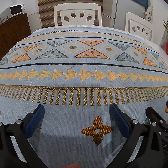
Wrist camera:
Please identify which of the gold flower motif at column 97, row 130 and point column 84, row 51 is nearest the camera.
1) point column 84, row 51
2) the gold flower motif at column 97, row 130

2) the gold flower motif at column 97, row 130

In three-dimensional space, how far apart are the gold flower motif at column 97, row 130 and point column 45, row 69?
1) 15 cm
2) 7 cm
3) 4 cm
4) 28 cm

1) 15 cm

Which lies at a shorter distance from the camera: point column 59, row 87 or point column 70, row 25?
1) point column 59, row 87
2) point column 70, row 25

1) point column 59, row 87

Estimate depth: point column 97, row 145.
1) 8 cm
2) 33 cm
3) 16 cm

1) 8 cm

